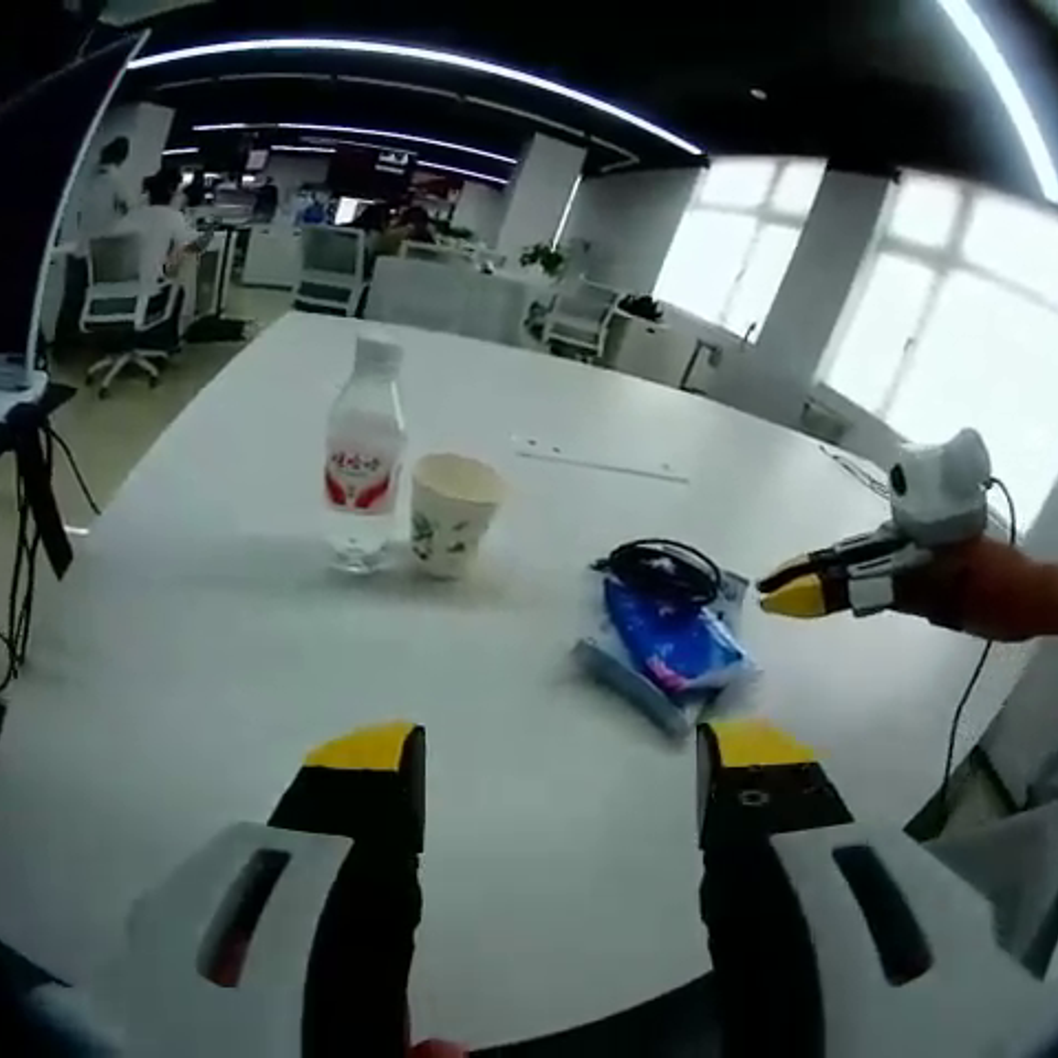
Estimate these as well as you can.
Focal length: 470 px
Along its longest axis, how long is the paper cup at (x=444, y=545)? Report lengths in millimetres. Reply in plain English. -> Based on the photo, the length of the paper cup at (x=444, y=545) is estimated at 93 mm.
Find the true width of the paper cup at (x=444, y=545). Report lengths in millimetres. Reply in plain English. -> The span of the paper cup at (x=444, y=545) from edge to edge is 59 mm.
